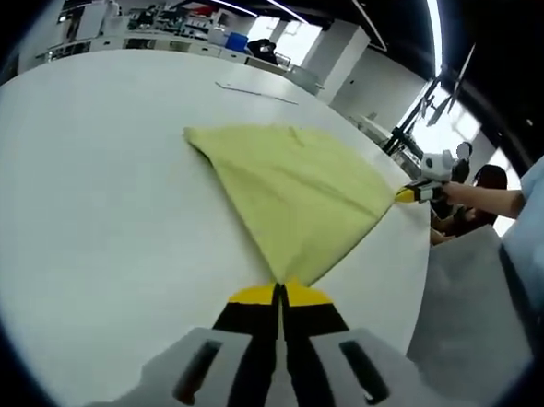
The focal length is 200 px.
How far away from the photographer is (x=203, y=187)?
162 mm

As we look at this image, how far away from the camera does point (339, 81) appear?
3.628 meters

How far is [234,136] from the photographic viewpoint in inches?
9.34

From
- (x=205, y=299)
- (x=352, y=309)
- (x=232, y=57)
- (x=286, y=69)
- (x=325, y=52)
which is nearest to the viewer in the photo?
(x=205, y=299)

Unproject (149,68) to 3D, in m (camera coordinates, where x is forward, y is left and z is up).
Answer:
(0.337, 0.323, 0.350)

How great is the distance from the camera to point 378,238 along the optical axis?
0.232 meters

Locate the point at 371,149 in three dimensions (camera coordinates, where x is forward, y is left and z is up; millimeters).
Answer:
(640, -370, 202)

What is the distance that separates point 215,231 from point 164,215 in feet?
0.132

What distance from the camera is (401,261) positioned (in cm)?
22.0

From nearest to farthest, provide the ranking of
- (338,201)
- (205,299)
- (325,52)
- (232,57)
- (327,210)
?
(205,299) → (327,210) → (338,201) → (232,57) → (325,52)

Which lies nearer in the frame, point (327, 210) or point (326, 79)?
point (327, 210)

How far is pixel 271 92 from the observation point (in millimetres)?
551

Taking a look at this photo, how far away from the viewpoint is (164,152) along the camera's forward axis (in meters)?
0.169

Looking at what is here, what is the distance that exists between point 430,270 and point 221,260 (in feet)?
1.168

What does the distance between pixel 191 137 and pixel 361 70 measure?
5.535 meters

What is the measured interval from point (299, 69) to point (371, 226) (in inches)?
123.01

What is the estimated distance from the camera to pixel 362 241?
0.687 feet

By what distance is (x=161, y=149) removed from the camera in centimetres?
17.0

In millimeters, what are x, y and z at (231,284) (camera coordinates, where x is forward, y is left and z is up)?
(117, 26, -52)

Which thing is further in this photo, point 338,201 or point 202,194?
point 338,201

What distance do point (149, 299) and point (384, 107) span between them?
17.237 ft

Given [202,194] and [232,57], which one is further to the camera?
[232,57]

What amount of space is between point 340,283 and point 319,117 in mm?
564
